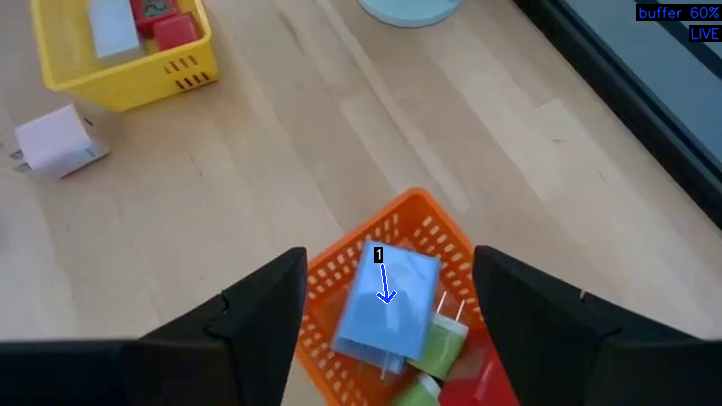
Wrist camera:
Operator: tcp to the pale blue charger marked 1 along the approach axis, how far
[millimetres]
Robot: Around 69 mm
